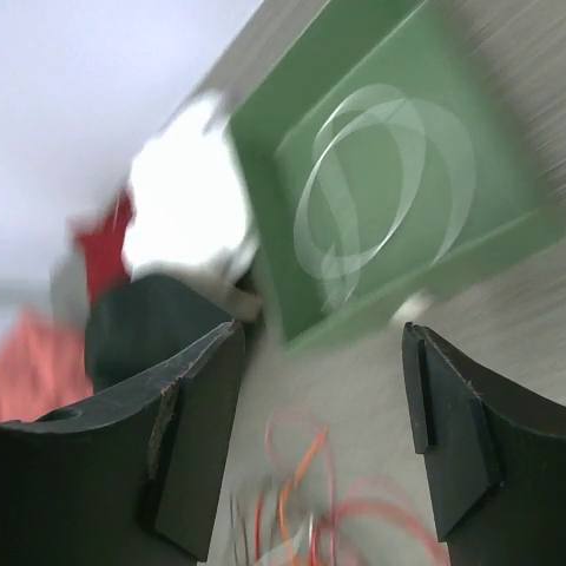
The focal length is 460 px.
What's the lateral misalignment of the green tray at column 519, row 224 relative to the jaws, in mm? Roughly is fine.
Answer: right by 86
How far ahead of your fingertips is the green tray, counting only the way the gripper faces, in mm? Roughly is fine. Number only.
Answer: 69
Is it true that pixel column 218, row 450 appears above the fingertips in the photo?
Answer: no
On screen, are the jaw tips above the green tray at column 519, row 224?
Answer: no
